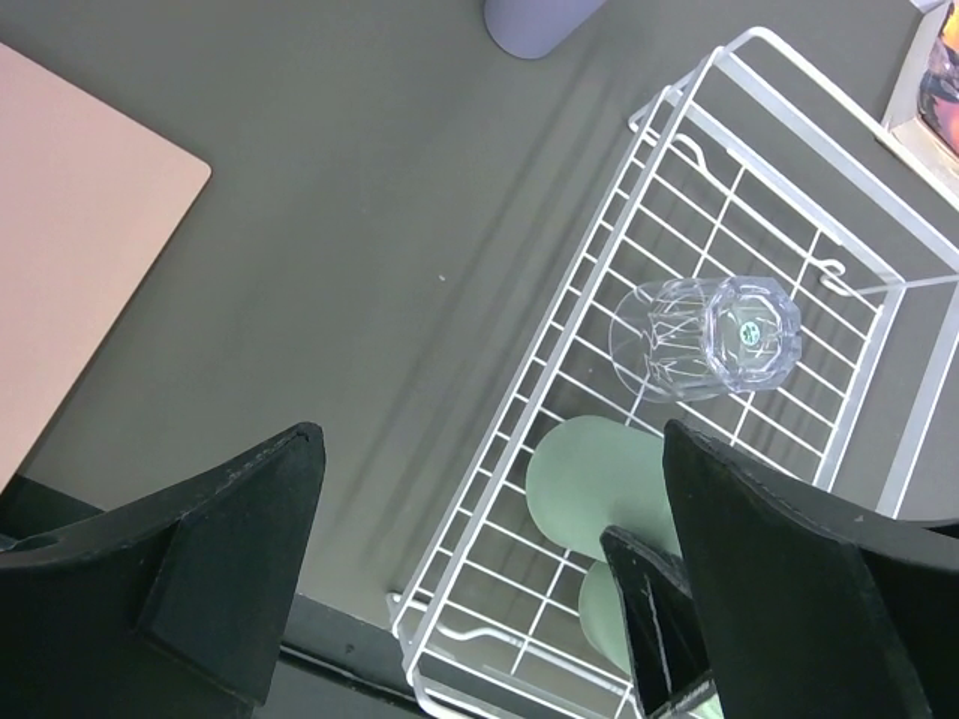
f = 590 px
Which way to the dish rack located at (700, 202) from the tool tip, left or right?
Right.

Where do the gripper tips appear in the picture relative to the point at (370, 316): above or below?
Below.

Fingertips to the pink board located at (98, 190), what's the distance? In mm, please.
Roughly 315 mm.

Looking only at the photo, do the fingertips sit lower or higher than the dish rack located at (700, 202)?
Lower.

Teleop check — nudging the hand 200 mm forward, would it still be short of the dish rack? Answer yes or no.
Yes.

